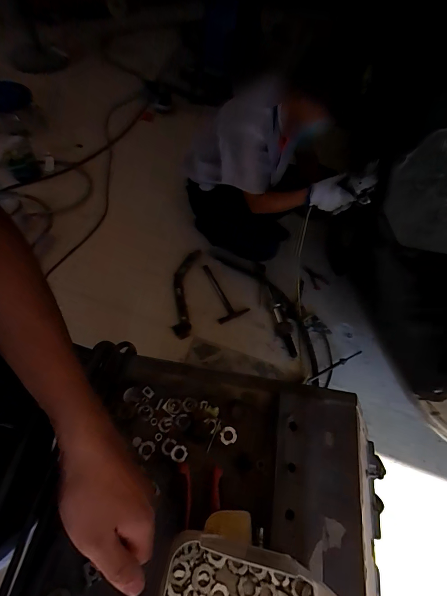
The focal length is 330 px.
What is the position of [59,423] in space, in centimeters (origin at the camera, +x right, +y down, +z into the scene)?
(-13.1, 10.0, 26.1)

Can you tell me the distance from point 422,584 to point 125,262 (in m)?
1.817

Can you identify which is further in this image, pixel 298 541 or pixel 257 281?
pixel 257 281

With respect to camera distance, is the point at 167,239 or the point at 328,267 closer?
the point at 328,267

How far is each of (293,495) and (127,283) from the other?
4.734 ft

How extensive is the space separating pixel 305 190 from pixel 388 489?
3.960ft

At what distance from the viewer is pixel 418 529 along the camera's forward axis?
48.61 inches

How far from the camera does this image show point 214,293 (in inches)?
62.04

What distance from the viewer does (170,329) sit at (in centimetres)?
148.1

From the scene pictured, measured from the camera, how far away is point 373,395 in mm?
1403

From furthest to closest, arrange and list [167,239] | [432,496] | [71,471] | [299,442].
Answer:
[167,239] > [432,496] > [299,442] > [71,471]

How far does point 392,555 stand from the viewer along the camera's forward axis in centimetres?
119.8

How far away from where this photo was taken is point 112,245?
176.6 cm

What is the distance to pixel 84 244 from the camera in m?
1.773

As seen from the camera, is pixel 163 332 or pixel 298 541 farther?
pixel 163 332

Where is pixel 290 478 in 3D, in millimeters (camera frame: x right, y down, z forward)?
(83, 223, 405)

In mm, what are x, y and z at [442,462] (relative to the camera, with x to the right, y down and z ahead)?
(881, 660, 1316)

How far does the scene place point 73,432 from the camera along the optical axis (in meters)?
0.258

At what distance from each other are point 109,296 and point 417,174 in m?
1.360

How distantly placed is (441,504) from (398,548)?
0.807 feet

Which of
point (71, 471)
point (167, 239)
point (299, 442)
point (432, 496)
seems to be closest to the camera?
point (71, 471)

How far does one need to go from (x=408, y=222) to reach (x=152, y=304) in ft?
3.638

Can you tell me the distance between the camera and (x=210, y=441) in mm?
440
